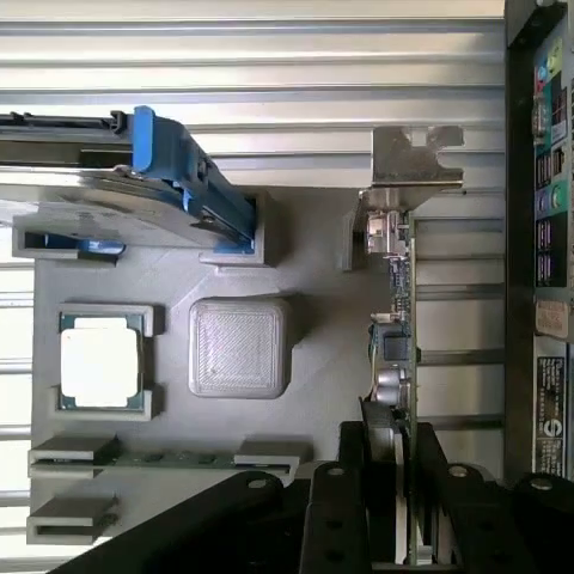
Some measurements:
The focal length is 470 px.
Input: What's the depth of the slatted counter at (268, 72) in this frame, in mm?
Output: Approximately 279 mm.
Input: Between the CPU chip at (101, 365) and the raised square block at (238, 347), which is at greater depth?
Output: The CPU chip is more distant.
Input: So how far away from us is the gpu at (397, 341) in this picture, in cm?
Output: Around 14.5 cm.
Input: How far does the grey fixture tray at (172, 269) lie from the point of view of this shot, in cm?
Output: Looks like 27.2 cm.
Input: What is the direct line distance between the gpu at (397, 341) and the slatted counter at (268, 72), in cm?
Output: That's roughly 20.8 cm.
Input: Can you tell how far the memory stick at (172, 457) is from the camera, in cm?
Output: Estimated at 26.5 cm.
